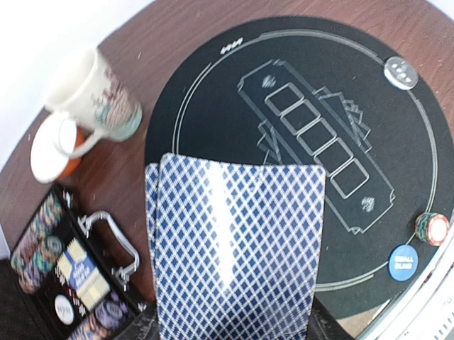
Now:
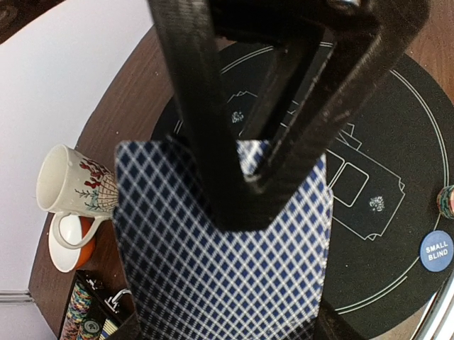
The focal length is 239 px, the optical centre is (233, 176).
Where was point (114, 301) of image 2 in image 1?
[88, 224]
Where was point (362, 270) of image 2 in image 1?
[339, 257]
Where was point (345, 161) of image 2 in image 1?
[353, 158]
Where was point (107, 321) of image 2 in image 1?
[74, 243]
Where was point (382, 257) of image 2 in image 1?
[358, 251]
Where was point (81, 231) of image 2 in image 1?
[75, 141]
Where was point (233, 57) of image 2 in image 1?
[280, 27]
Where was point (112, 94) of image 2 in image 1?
[144, 17]
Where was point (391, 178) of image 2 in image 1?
[385, 187]
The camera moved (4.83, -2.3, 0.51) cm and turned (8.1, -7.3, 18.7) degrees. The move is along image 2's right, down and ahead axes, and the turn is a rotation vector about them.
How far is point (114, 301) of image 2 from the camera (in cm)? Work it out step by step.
Same point in image 1: (88, 224)
Lens distortion: too large to triangulate
Depth by eye ≈ 29.8 cm
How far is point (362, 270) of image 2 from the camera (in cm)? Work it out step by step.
Same point in image 1: (339, 257)
Lens distortion: too large to triangulate
Depth by eye ≈ 22.7 cm
